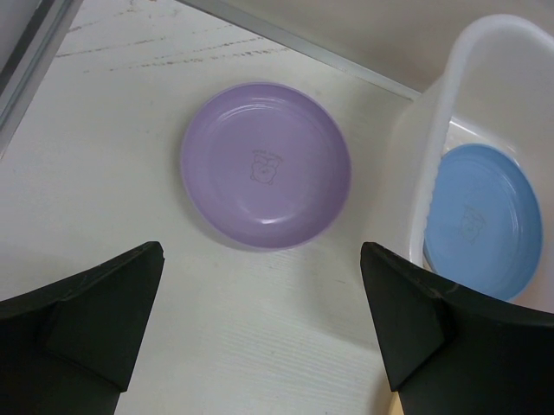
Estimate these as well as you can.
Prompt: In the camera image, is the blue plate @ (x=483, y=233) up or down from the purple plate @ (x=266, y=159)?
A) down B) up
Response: A)

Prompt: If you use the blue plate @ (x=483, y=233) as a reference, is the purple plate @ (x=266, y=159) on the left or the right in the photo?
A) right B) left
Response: B)

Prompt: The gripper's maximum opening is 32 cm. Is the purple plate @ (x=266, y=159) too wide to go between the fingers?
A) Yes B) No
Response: B)

